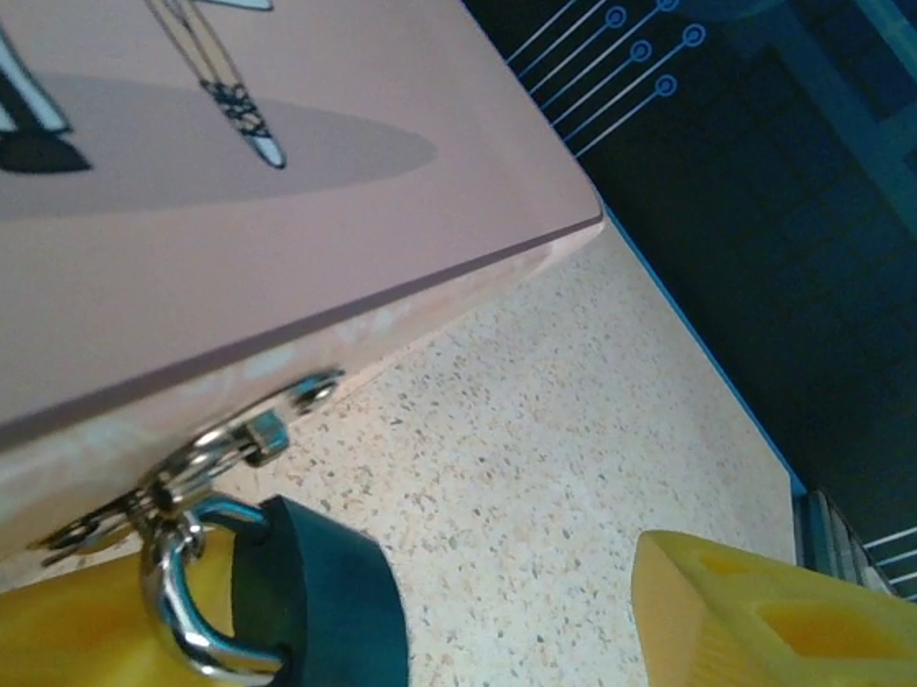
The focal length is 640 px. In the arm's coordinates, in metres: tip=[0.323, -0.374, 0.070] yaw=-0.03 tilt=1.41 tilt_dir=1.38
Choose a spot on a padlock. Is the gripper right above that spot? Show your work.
Padlock: at (316, 600)
Going straight down, the gripper lands at: (237, 671)
Offset right in the image ≈ -0.023 m (measured parallel to the ground, though from here the point appears right of the landing spot)
Offset up in the image ≈ -0.015 m (measured parallel to the ground, though from here the point appears above the landing spot)
Image right, in the arm's axes = (cos(yaw), sin(yaw)) = (cos(-0.03), sin(-0.03)) = (1.000, -0.030)
Image up, in the arm's axes = (-sin(yaw), cos(yaw)) = (0.030, 1.000)
Move = offset right * image right + offset up * image up = -0.023 * (1.000, -0.030) + (-0.015) * (0.030, 1.000) = (-0.023, -0.014) m
Goal = tip + move = (0.323, -0.374) + (-0.023, -0.014) = (0.300, -0.388) m
Length of the move = sqrt((-0.023)^2 + (-0.014)^2) = 0.027 m
Lined up (within 0.02 m)? 0.027 >= 0.02, so no
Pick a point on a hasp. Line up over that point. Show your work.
Hasp: at (199, 461)
Going straight down, the gripper lands at: (237, 671)
Offset right in the image ≈ -0.042 m
Offset up in the image ≈ -0.009 m (measured parallel to the ground, though from here the point appears above the landing spot)
Image right, in the arm's axes = (cos(yaw), sin(yaw)) = (cos(-0.03), sin(-0.03)) = (1.000, -0.030)
Image up, in the arm's axes = (-sin(yaw), cos(yaw)) = (0.030, 1.000)
Move = offset right * image right + offset up * image up = -0.042 * (1.000, -0.030) + (-0.009) * (0.030, 1.000) = (-0.042, -0.008) m
Goal = tip + move = (0.323, -0.374) + (-0.042, -0.008) = (0.281, -0.382) m
Length of the move = sqrt((-0.042)^2 + (-0.008)^2) = 0.043 m
Lined up before moving (within 0.02 m)? 0.043 >= 0.02, so no
